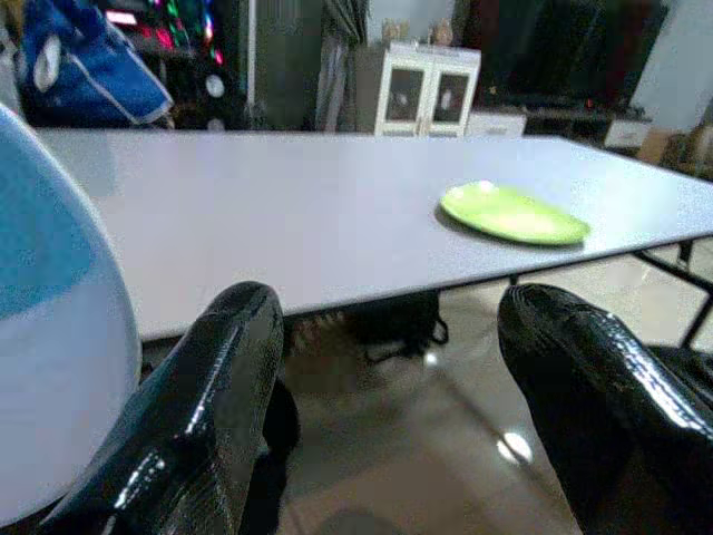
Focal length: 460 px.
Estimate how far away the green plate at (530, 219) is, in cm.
61.6
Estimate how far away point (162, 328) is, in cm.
32.8
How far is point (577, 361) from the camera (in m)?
0.069
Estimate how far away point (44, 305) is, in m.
0.152
